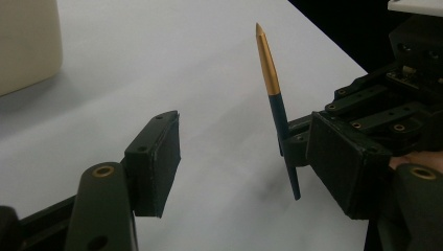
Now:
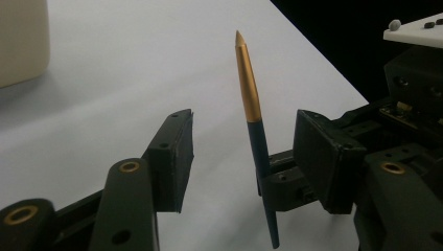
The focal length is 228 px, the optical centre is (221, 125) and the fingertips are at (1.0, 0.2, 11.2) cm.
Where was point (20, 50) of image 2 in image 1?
[37, 52]
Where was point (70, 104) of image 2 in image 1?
[86, 99]
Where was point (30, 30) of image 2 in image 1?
[45, 32]
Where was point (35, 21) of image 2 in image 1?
[49, 23]
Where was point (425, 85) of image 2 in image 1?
[425, 49]
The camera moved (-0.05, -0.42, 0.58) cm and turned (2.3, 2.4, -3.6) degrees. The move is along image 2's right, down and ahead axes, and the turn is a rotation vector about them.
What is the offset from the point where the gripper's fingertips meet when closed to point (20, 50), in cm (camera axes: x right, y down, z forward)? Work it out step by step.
Same point in image 1: (37, 52)
Lens distortion: small
Corrected for the turn = (37, 52) rotated by (-2.3, -2.4, 3.6) degrees = (28, 48)
Disparity in x = 28 − 20 = 8 px, too small to triangulate
Depth by eye ≈ 13.7 cm
Right of the camera ≈ -12.2 cm
Down from the camera ≈ -4.6 cm
Offset = (right, down, depth) − fingertips = (-12.2, -4.6, 13.7) − (1.0, 0.2, 11.2) = (-13.2, -4.8, 2.5) cm
If I closed now, would that point be between the fingertips? no
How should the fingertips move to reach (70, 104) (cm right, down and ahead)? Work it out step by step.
Same point in image 1: (86, 99)
Lens distortion: small
Corrected for the turn = (86, 99) rotated by (-2.3, -2.4, 3.6) degrees = (75, 99)
Disparity in x = 75 − 70 = 5 px, too small to triangulate
Depth by eye ≈ 17.2 cm
Right of the camera ≈ -11.5 cm
Down from the camera ≈ -1.7 cm
Offset = (right, down, depth) − fingertips = (-11.5, -1.7, 17.2) − (1.0, 0.2, 11.2) = (-12.5, -1.9, 6.0) cm
If I closed now, would that point be between the fingertips? no
